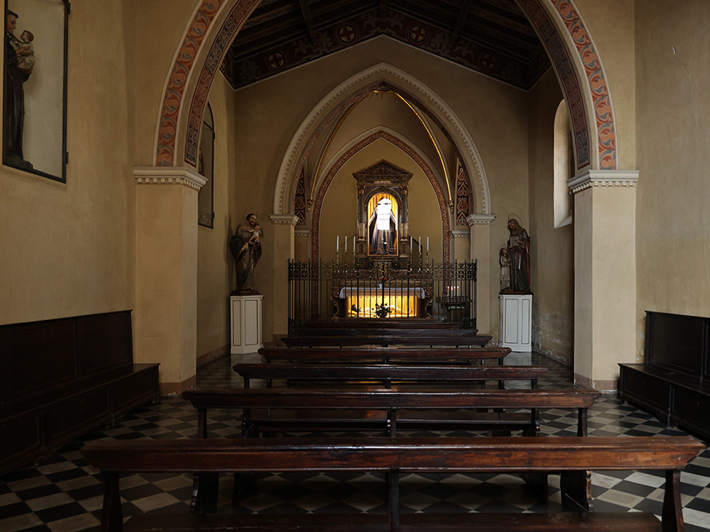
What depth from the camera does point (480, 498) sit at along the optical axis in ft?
11.6

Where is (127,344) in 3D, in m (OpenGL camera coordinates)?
(-2.90, -1.01, -6.56)

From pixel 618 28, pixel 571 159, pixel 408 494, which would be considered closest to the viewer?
pixel 408 494

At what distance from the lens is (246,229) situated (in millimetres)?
10747

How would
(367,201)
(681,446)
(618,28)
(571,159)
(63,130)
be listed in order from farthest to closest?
(367,201)
(571,159)
(618,28)
(63,130)
(681,446)

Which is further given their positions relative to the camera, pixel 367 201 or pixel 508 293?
pixel 367 201

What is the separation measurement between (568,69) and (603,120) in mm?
928

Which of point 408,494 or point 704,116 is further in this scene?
point 704,116

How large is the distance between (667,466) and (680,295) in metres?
4.37

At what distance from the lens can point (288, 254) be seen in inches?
461

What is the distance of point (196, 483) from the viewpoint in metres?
3.36

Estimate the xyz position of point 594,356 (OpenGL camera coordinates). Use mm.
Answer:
(3251, -1230, -6952)

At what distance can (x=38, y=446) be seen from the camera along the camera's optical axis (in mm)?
4277

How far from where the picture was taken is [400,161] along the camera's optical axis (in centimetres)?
1936

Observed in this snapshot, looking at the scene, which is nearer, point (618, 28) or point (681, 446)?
point (681, 446)

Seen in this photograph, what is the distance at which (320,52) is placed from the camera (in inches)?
457

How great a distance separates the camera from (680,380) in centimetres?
548

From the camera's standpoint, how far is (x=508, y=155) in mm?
11602

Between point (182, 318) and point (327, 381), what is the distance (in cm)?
210

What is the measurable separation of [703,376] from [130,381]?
20.7 ft

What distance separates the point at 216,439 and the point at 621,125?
681cm

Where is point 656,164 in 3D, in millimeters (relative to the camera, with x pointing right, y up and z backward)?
(3849, 1292, -6525)

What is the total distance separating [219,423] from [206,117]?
6191 mm
